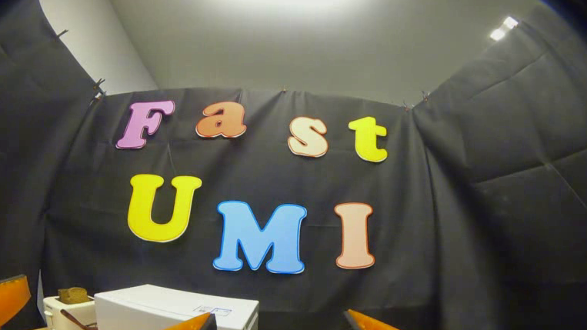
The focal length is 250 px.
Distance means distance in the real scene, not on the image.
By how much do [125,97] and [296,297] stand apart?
160.1 cm

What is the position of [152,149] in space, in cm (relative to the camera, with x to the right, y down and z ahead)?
(-66.8, -11.4, 104.7)

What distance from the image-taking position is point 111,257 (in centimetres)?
75.6

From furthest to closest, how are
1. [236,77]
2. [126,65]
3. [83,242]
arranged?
1. [236,77]
2. [126,65]
3. [83,242]

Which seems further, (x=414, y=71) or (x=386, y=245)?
(x=414, y=71)

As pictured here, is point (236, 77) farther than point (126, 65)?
Yes

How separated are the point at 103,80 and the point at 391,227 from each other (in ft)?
7.02

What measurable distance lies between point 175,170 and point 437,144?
1203mm

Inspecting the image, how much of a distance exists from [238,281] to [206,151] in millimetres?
653

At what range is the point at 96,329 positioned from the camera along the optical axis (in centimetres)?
34.9

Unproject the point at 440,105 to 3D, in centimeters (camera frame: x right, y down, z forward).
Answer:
(73.5, -37.8, 106.4)

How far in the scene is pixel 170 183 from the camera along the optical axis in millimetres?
969

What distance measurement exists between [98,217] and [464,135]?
1646 mm

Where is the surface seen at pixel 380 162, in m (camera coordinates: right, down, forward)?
(0.419, -0.025, 1.141)

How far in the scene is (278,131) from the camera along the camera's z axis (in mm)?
1166

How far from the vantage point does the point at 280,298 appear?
78.9cm

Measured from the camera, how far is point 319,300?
79.8 centimetres

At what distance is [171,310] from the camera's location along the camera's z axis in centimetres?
41.3

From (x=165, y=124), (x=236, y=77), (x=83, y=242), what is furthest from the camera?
(x=236, y=77)

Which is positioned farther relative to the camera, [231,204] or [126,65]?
[126,65]

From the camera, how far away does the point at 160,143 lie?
3.504 feet

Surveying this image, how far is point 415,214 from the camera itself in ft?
3.14

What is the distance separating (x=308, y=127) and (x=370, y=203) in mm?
507
